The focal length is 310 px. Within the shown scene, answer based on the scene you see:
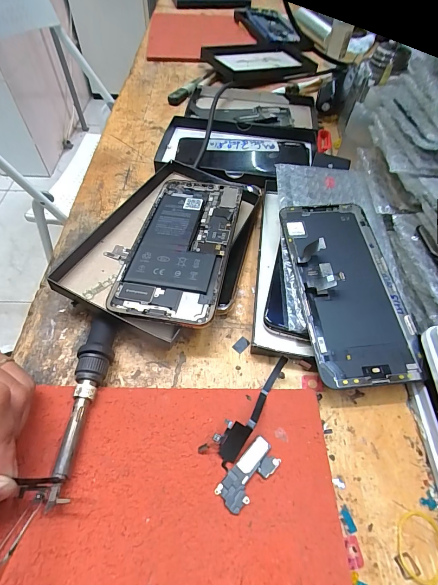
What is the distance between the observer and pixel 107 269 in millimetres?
239

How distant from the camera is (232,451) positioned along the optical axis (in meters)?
0.18

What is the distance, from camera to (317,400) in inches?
8.30

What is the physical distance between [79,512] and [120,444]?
3.7 centimetres

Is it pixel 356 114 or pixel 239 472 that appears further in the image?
pixel 356 114

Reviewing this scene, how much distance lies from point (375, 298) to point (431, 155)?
0.365 ft

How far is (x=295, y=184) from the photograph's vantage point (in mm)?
280

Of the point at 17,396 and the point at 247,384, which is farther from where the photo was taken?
the point at 247,384

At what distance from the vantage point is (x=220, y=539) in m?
0.16

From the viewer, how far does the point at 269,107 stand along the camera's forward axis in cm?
39.9

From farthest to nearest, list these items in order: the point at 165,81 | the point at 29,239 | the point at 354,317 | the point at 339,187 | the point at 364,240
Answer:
the point at 29,239
the point at 165,81
the point at 339,187
the point at 364,240
the point at 354,317

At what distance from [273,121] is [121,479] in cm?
39.5

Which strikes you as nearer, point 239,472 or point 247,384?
point 239,472

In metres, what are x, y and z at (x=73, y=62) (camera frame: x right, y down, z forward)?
(-0.763, -1.206, 1.627)

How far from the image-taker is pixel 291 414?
200 millimetres

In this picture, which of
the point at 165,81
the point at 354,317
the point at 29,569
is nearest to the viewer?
the point at 29,569

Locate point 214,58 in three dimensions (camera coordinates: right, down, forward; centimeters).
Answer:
(-0.6, -33.4, 44.5)

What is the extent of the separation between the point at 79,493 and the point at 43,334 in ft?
0.37

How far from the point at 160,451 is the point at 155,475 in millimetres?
12

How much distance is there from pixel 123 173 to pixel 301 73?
287 mm

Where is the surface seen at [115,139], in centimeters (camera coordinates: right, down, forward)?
(-12.8, -18.8, 38.1)

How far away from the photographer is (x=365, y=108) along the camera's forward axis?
0.956 feet

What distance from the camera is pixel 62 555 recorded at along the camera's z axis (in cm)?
15.6
